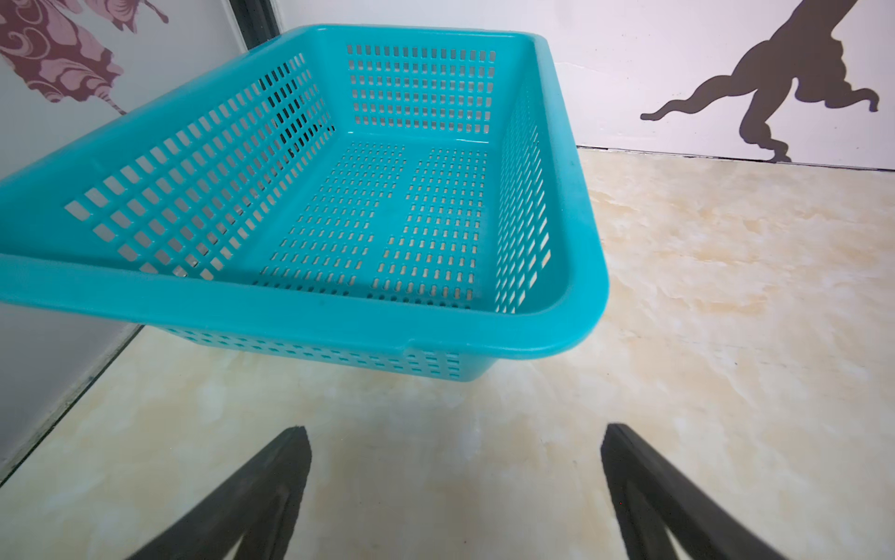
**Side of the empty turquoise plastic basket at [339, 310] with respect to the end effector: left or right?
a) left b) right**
a

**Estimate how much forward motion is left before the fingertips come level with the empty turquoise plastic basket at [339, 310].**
2.0 centimetres

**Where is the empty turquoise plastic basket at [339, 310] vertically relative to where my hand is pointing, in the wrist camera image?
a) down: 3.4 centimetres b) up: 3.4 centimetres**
b

